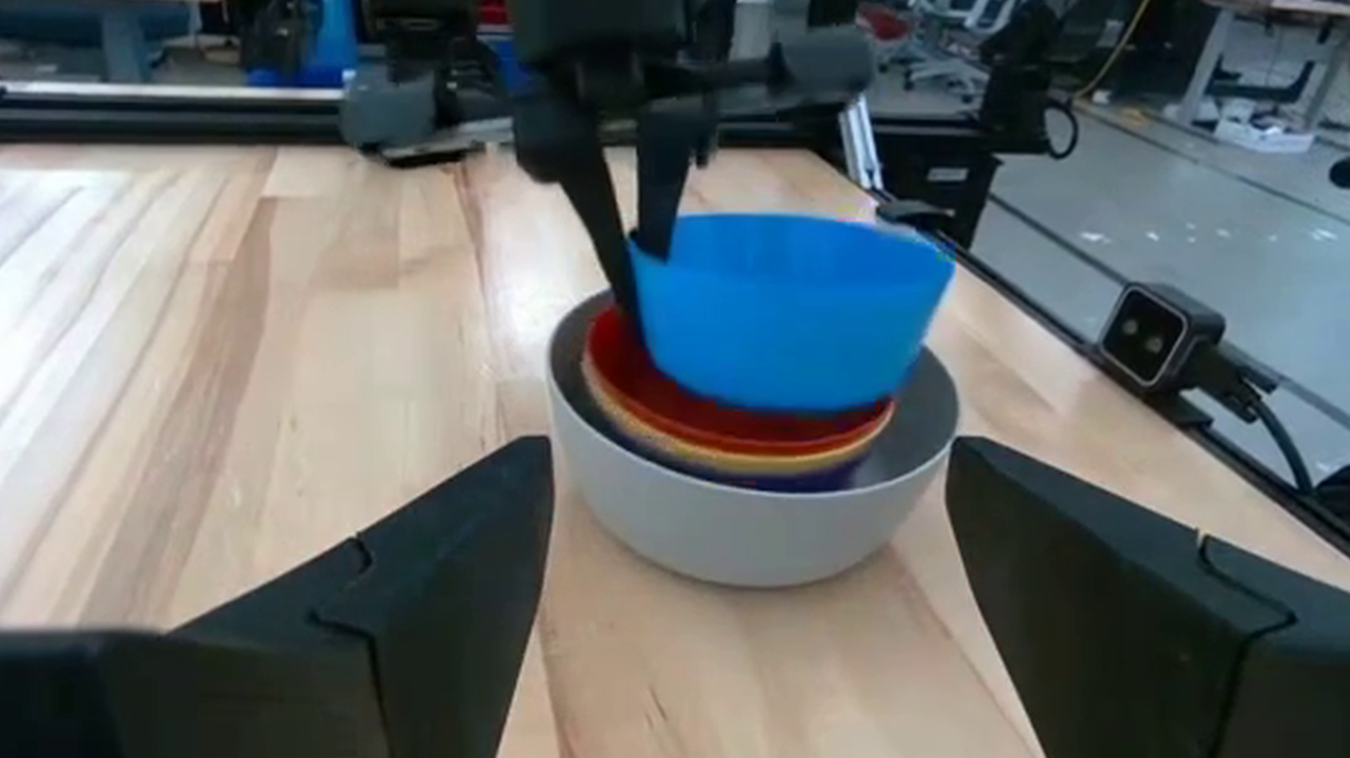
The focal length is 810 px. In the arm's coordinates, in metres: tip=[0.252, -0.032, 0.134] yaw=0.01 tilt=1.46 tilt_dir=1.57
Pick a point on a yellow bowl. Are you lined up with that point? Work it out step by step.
Yellow bowl: pixel (739, 460)
Spot straight below the gripper: below the image
Offset right in the image ≈ 0.014 m
Offset up in the image ≈ 0.124 m
Image right, in the arm's axes = (cos(yaw), sin(yaw)) = (cos(0.01), sin(0.01)) = (1.000, 0.010)
Image up, in the arm's axes = (-sin(yaw), cos(yaw)) = (-0.010, 1.000)
Move = offset right · image right + offset up · image up = 0.014 · (1.000, 0.010) + 0.124 · (-0.010, 1.000) = (0.013, 0.124) m
New position = tip + move = (0.252, -0.032) + (0.013, 0.124) = (0.265, 0.092) m
Length of the move = √(0.013² + 0.124²) = 0.125 m
Lined up (within 0.02 m)? 0.125 ≥ 0.02, so no
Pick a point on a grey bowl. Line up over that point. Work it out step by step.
Grey bowl: pixel (752, 509)
Spot straight below the gripper: below the image
Offset right in the image ≈ 0.019 m
Offset up in the image ≈ 0.114 m
Image right, in the arm's axes = (cos(yaw), sin(yaw)) = (cos(0.01), sin(0.01)) = (1.000, 0.010)
Image up, in the arm's axes = (-sin(yaw), cos(yaw)) = (-0.010, 1.000)
Move = offset right · image right + offset up · image up = 0.019 · (1.000, 0.010) + 0.114 · (-0.010, 1.000) = (0.018, 0.114) m
New position = tip + move = (0.252, -0.032) + (0.018, 0.114) = (0.270, 0.082) m
Length of the move = √(0.018² + 0.114²) = 0.115 m
Lined up already (within 0.02 m)? 0.115 ≥ 0.02, so no
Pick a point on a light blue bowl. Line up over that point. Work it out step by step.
Light blue bowl: pixel (782, 307)
Spot straight below the gripper: below the image
Offset right in the image ≈ 0.021 m
Offset up in the image ≈ 0.129 m
Image right, in the arm's axes = (cos(yaw), sin(yaw)) = (cos(0.01), sin(0.01)) = (1.000, 0.010)
Image up, in the arm's axes = (-sin(yaw), cos(yaw)) = (-0.010, 1.000)
Move = offset right · image right + offset up · image up = 0.021 · (1.000, 0.010) + 0.129 · (-0.010, 1.000) = (0.020, 0.129) m
New position = tip + move = (0.252, -0.032) + (0.020, 0.129) = (0.272, 0.097) m
Length of the move = √(0.020² + 0.129²) = 0.131 m
Lined up already (within 0.02 m)? 0.131 ≥ 0.02, so no
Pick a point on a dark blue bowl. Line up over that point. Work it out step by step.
Dark blue bowl: pixel (817, 479)
Spot straight below the gripper: below the image
Offset right in the image ≈ 0.040 m
Offset up in the image ≈ 0.127 m
Image right, in the arm's axes = (cos(yaw), sin(yaw)) = (cos(0.01), sin(0.01)) = (1.000, 0.010)
Image up, in the arm's axes = (-sin(yaw), cos(yaw)) = (-0.010, 1.000)
Move = offset right · image right + offset up · image up = 0.040 · (1.000, 0.010) + 0.127 · (-0.010, 1.000) = (0.039, 0.127) m
New position = tip + move = (0.252, -0.032) + (0.039, 0.127) = (0.291, 0.095) m
Length of the move = √(0.039² + 0.127²) = 0.133 m
Lined up already (within 0.02 m)? 0.133 ≥ 0.02, so no
